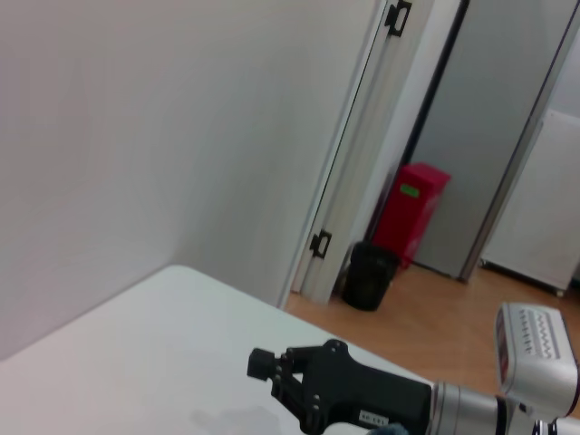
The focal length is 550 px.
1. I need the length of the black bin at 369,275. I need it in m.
0.290
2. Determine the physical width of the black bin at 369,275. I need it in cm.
18.5
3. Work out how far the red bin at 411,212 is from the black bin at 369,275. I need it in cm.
50.2
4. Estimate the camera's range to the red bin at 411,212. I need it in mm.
2693
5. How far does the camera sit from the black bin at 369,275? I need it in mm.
2359
